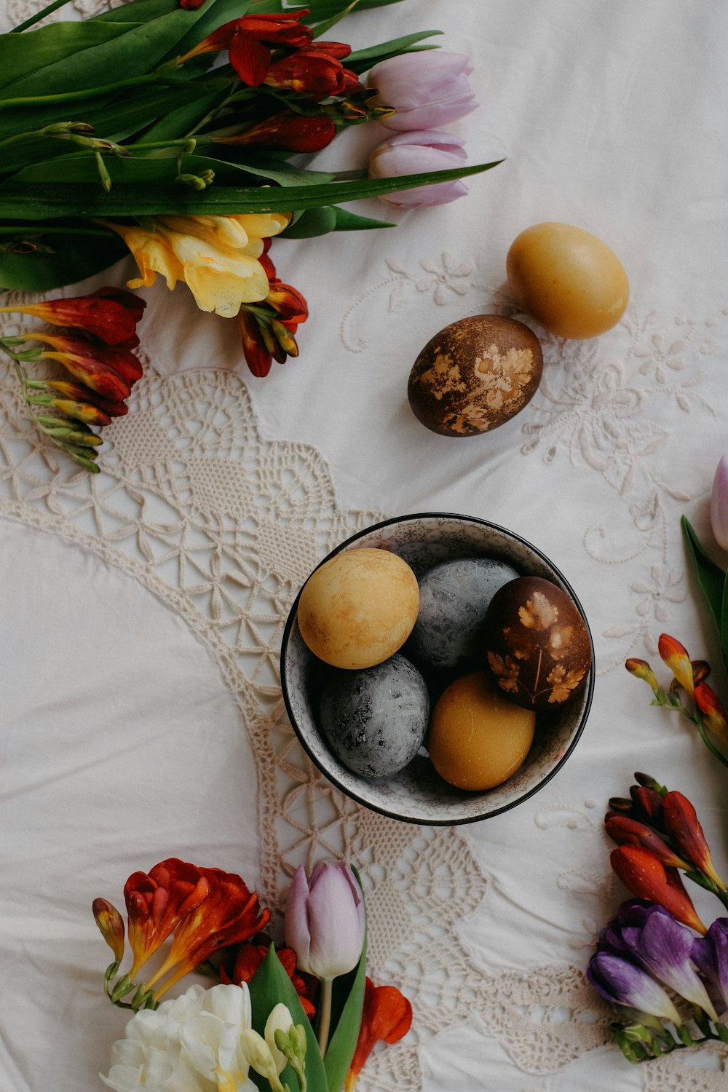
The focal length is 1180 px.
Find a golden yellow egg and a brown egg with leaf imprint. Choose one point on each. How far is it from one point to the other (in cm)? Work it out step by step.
Golden yellow egg: at (568, 279), depth ≈ 48.5 cm
Brown egg with leaf imprint: at (536, 643), depth ≈ 42.6 cm
Difference in the image plane ≈ 14.6 cm
Depth difference = 48.5 - 42.6 = 5.9 cm
Total distance = √(difference in the image plane² + depth difference²) = √(14.6² + 5.9²) = 15.7 cm
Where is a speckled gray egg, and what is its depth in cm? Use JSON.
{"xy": [376, 716], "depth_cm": 44.0}
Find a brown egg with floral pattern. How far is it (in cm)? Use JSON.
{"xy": [475, 375], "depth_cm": 47.5}
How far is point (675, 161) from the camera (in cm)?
51.8
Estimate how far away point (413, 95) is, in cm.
49.7
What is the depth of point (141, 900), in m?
0.474
